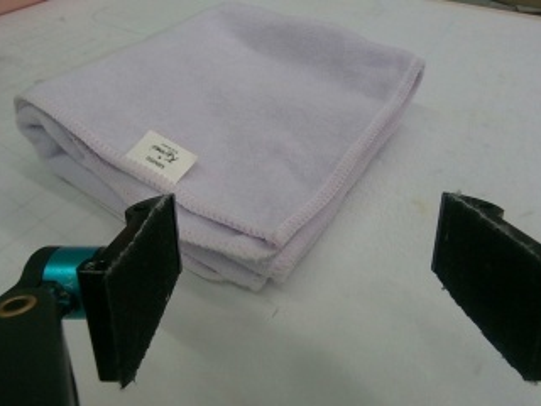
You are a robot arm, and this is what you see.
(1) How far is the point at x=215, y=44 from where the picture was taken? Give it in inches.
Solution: 9.6 in.
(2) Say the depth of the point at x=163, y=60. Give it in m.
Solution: 0.223 m.
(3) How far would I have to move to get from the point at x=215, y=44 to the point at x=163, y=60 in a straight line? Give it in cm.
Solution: 4.0 cm.
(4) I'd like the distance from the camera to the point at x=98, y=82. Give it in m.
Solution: 0.198 m.
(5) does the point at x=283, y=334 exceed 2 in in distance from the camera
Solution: Yes.
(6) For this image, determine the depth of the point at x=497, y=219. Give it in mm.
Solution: 81 mm.
